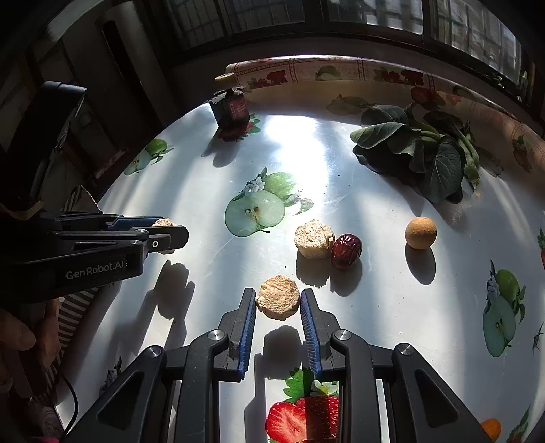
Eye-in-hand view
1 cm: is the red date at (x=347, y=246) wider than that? yes
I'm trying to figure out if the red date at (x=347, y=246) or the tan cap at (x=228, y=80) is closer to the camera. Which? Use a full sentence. Of the red date at (x=347, y=246) and the tan cap at (x=228, y=80), nearest the camera position is the red date.
